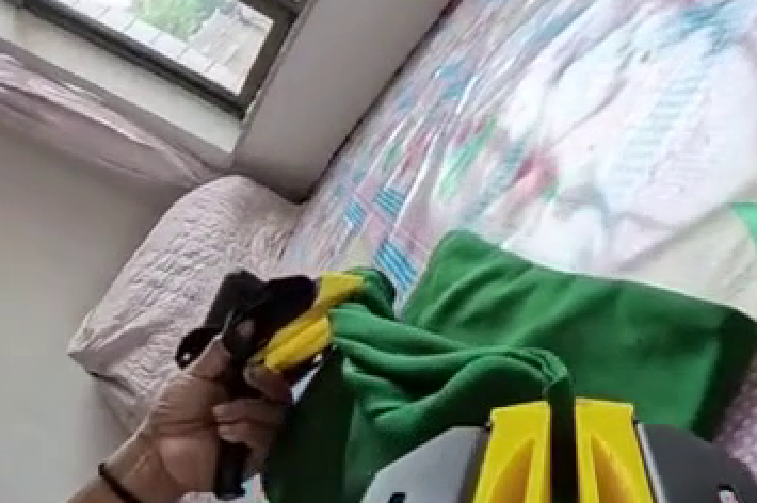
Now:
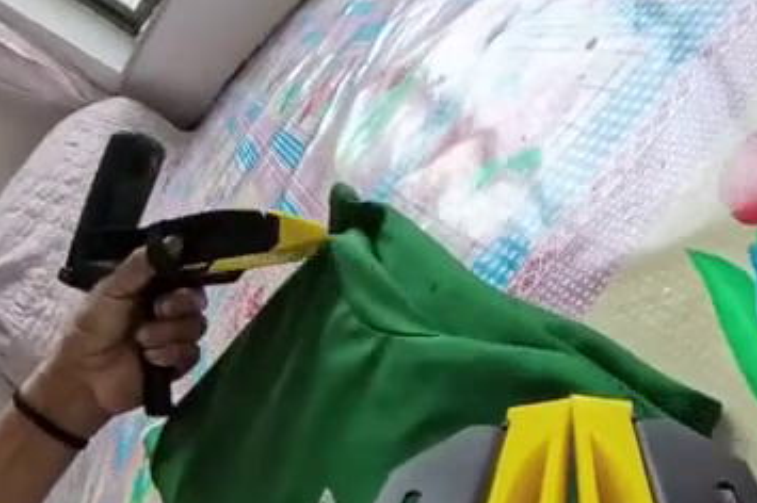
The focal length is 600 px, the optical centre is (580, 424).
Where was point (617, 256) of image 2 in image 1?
[672, 226]
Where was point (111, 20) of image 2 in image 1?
[218, 105]
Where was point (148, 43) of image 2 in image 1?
[254, 124]
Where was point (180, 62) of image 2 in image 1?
[287, 140]
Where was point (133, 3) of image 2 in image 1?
[237, 88]
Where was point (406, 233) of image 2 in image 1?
[486, 252]
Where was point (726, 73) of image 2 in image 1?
out of view
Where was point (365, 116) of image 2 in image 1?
[455, 160]
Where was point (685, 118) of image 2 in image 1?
[725, 97]
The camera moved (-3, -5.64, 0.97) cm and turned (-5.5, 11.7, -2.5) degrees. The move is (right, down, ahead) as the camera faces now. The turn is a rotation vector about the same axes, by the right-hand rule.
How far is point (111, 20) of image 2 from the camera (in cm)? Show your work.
Match in image 1: (218, 105)
Lens distortion: too large to triangulate
Estimated depth ~ 170.6 cm
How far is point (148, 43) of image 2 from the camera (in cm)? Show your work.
Match in image 1: (254, 124)
Lens distortion: too large to triangulate
Estimated depth ~ 165.0 cm
